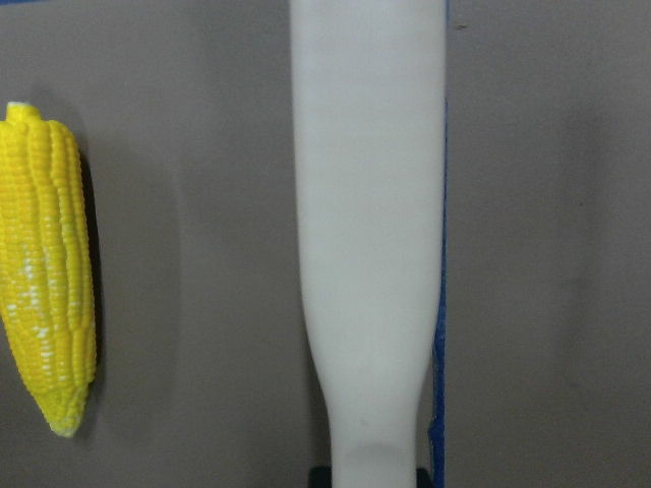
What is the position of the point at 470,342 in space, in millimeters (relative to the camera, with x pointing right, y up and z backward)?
(81, -56, -264)

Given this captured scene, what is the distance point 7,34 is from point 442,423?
34.4cm

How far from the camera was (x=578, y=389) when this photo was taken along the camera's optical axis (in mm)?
259

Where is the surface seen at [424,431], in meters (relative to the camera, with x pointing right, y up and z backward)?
(0.057, -0.110, -0.274)

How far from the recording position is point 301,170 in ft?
0.357

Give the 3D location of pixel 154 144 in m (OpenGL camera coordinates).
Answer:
(-0.101, 0.057, -0.274)

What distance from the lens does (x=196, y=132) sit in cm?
27.0

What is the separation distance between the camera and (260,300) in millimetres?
278

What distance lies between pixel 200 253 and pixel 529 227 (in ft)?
0.609

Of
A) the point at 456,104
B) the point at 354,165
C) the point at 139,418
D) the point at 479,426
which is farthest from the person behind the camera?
the point at 139,418

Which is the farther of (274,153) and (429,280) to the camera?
(274,153)

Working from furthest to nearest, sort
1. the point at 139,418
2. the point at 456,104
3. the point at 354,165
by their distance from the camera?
the point at 139,418 > the point at 456,104 > the point at 354,165

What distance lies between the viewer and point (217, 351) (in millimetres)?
286

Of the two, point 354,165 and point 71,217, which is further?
point 71,217

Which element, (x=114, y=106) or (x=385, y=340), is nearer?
(x=385, y=340)

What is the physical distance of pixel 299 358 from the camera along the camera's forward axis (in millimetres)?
280

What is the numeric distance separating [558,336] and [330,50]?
222 millimetres

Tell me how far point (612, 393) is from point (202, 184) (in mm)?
257

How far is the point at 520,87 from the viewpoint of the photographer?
24.2 cm

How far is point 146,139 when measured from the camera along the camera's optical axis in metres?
0.275

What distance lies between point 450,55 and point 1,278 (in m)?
0.263

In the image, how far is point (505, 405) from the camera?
266 mm
